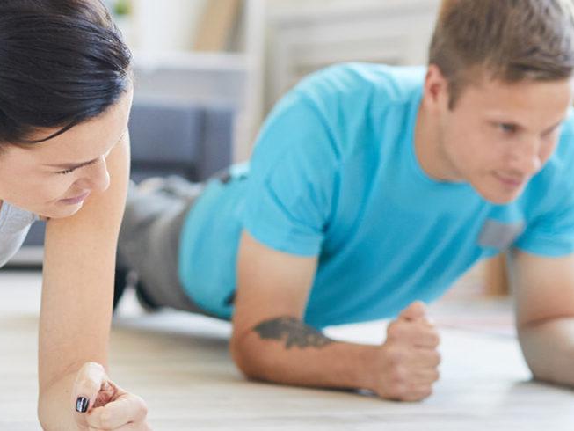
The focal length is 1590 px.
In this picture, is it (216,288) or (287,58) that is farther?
(287,58)

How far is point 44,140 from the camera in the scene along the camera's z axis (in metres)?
1.20

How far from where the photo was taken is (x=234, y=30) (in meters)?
5.32

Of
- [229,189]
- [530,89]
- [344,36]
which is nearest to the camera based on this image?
[530,89]

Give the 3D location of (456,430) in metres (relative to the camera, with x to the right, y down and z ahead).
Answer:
(0.17, 0.21, 1.59)

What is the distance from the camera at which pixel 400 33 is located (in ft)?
15.8

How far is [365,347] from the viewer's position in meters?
1.78

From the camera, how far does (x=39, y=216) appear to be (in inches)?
56.9

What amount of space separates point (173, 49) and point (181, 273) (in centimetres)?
310

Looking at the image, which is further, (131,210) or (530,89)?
(131,210)

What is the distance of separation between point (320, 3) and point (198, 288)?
3137 mm

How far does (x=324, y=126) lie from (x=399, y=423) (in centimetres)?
45

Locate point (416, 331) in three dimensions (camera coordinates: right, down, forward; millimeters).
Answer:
(137, 123, 1695)

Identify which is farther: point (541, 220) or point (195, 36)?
point (195, 36)

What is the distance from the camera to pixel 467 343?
2.55 meters

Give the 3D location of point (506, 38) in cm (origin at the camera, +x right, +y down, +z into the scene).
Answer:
(24, -19, 173)

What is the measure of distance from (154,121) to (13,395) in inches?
80.1

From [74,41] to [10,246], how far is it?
57cm

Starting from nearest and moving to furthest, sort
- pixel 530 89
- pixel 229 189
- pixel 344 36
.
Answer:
pixel 530 89 < pixel 229 189 < pixel 344 36

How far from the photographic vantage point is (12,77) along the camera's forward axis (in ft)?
3.82

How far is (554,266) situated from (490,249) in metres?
0.09

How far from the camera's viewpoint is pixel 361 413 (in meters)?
1.66

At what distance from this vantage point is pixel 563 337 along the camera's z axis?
192 cm
